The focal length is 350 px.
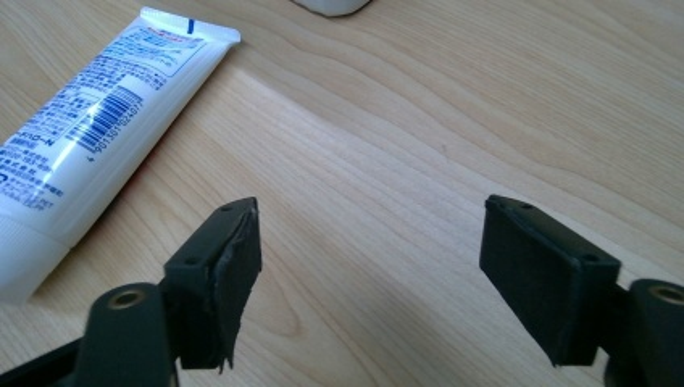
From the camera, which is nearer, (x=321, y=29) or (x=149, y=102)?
(x=149, y=102)

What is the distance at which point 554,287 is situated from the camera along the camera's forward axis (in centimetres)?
7.1

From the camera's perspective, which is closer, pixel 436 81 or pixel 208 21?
pixel 436 81

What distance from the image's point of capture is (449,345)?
129 millimetres

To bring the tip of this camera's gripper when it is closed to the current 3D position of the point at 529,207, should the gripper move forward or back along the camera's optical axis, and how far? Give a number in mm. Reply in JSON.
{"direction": "back", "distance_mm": 22}

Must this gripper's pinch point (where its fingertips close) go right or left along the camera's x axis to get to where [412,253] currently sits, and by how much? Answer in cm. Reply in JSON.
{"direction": "right", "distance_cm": 2.0}

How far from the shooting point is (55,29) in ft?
0.674

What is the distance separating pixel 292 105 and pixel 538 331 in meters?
0.142

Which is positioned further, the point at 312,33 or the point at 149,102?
the point at 312,33

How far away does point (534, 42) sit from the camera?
0.188 m

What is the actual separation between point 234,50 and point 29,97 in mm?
110

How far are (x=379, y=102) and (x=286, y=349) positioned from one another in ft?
0.393

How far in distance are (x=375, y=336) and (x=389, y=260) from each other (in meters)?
0.030

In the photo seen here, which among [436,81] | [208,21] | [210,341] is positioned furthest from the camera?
[208,21]

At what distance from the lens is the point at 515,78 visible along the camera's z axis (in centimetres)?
17.9

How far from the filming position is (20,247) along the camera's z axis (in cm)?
12.3

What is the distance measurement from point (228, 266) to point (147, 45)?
0.154 m

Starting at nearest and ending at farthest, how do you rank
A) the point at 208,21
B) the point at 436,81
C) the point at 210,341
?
1. the point at 210,341
2. the point at 436,81
3. the point at 208,21

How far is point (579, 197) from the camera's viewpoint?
0.151 m

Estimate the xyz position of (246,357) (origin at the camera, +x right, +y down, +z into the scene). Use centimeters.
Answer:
(-3.6, 6.1, 13.0)

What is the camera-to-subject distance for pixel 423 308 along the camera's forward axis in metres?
0.135

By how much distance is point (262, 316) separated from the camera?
0.136 m

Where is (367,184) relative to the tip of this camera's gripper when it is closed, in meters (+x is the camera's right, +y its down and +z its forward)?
(0.003, -0.010, 0.045)

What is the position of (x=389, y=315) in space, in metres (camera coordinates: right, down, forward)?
(0.018, 0.047, 0.135)

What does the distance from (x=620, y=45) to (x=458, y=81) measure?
0.298 ft

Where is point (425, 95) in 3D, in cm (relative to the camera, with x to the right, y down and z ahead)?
(4.2, -4.9, 17.6)

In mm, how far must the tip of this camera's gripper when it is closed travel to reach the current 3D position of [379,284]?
41
